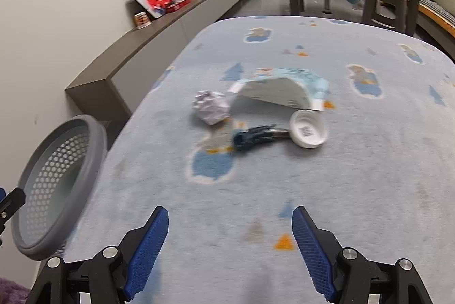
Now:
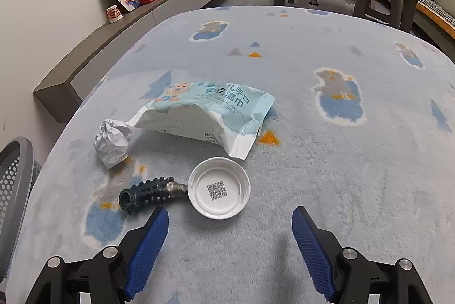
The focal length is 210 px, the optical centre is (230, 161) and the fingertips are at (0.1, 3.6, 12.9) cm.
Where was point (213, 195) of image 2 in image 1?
[304, 134]
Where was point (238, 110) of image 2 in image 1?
[311, 84]
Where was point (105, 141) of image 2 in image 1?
[209, 103]
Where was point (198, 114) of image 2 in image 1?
[288, 85]
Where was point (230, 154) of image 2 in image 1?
[312, 108]
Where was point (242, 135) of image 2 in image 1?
[316, 99]
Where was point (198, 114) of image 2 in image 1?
[287, 85]
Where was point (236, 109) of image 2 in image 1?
[310, 83]
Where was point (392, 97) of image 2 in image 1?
[400, 83]
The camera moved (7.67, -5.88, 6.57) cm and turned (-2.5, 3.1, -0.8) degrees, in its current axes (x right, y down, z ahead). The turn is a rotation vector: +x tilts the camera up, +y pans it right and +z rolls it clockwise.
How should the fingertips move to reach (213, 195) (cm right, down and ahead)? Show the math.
In image 1: (304, 134)
Lens distortion: too large to triangulate
Depth ≈ 14.0 cm
Right of the camera = (x − centre x) × depth ÷ focal length = (213 − 230) × 14.0 ÷ 210 = -1.1 cm
Down from the camera = (y − centre y) × depth ÷ focal length = (195 − 161) × 14.0 ÷ 210 = 2.3 cm
Offset = (right, down, depth) − fingertips = (-1.1, 2.3, 14.0) − (0.1, 3.6, 12.9) = (-1.2, -1.3, 1.1) cm
Is that point where the fingertips would close? maybe
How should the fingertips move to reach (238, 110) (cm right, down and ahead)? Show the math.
In image 1: (311, 84)
Lens distortion: too large to triangulate
Depth ≈ 14.9 cm
Right of the camera = (x − centre x) × depth ÷ focal length = (238 − 230) × 14.9 ÷ 210 = 0.6 cm
Down from the camera = (y − centre y) × depth ÷ focal length = (110 − 161) × 14.9 ÷ 210 = -3.6 cm
Offset = (right, down, depth) − fingertips = (0.6, -3.6, 14.9) − (0.1, 3.6, 12.9) = (0.5, -7.2, 2.0) cm
Is that point where the fingertips would close? no
